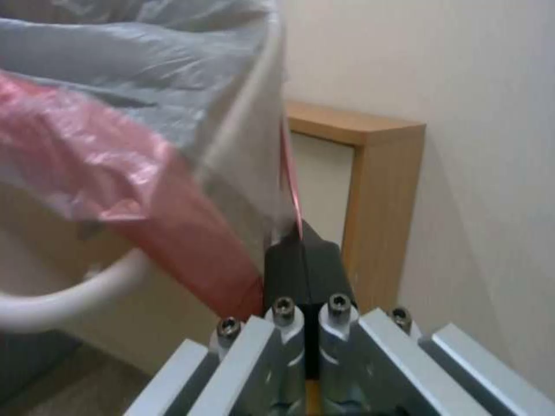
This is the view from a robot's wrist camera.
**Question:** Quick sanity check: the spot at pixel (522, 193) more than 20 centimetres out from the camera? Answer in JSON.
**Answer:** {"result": true}

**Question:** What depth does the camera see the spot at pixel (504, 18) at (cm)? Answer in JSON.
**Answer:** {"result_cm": 47.1}

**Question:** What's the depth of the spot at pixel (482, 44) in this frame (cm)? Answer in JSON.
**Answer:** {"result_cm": 49.4}

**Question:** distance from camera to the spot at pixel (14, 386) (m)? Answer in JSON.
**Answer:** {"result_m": 0.509}

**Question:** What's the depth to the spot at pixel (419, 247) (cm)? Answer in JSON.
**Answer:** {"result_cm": 61.4}

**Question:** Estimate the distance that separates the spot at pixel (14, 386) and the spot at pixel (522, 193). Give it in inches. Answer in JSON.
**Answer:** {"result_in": 37.2}

